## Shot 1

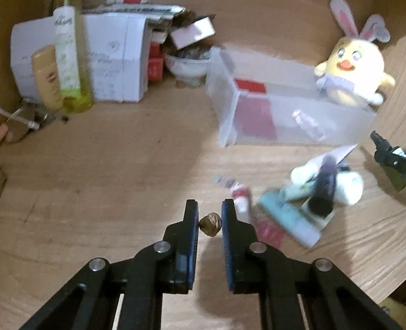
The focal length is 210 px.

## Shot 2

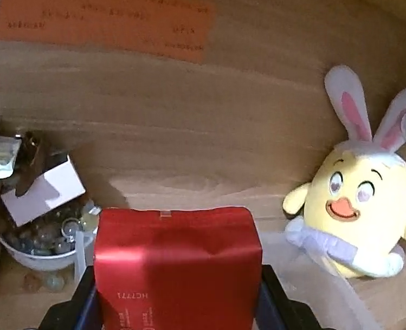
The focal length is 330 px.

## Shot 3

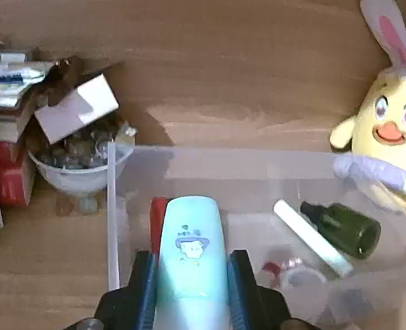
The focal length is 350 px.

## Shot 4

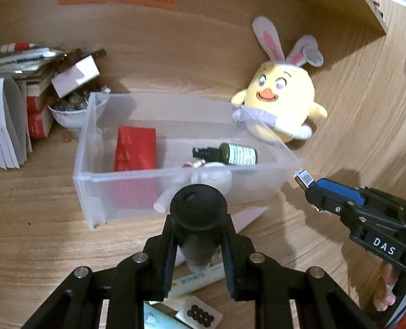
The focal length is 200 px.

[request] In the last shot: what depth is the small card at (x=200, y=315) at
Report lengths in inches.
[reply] ~5.1 inches
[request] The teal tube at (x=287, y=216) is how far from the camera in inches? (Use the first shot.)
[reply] ~7.4 inches
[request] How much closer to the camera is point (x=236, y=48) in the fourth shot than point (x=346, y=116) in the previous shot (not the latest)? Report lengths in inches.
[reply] 3.9 inches
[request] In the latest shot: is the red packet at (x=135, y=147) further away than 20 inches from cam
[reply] no
